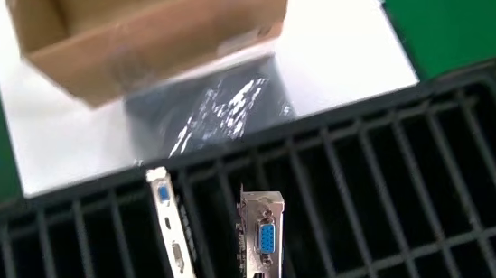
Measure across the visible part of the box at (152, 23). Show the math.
Actual span ≈ 32.9 cm
Endpoints: (14, 23), (282, 23)
Apparent span = 282 - 14 = 268 px
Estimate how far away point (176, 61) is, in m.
0.483
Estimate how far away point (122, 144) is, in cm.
50.4
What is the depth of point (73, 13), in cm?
55.3
